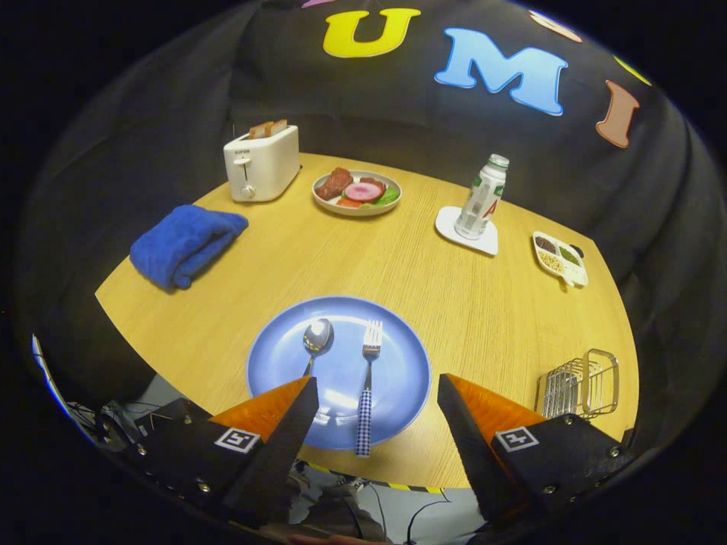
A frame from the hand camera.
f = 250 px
Q1. Order the spot at (570, 395) and the spot at (402, 113) by distance to the camera: which is closest? Answer in JSON.
A1. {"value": "spot at (570, 395)"}

Q2. Order the spot at (475, 333) and the spot at (346, 116) by distance to the camera: which is closest? Answer in JSON.
A2. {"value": "spot at (475, 333)"}

Q3. Order the spot at (439, 172) and the spot at (429, 297) by distance to the camera: which is closest? Answer in JSON.
A3. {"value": "spot at (429, 297)"}

Q4. In the actual world, the spot at (570, 395) is how far from the spot at (439, 172) (m)? Answer in JSON.
A4. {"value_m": 0.715}

Q5. Work out how far the spot at (190, 315) is from the camera's viewpoint. (in m) Answer in JSON.
A5. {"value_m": 0.289}

Q6. Estimate how far the spot at (429, 297) lies from the spot at (346, 116) in the physical scene. (in m) Answer in JSON.
A6. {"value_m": 0.675}

